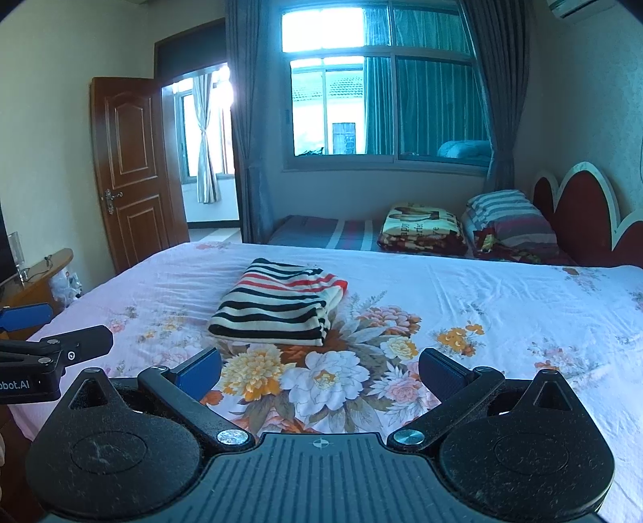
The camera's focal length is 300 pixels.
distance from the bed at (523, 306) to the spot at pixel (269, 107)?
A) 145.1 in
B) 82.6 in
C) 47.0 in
B
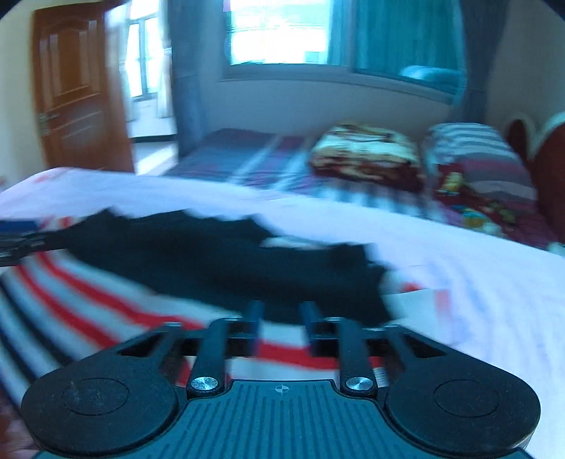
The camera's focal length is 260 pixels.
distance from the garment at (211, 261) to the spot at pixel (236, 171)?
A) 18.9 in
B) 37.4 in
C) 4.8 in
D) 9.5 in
B
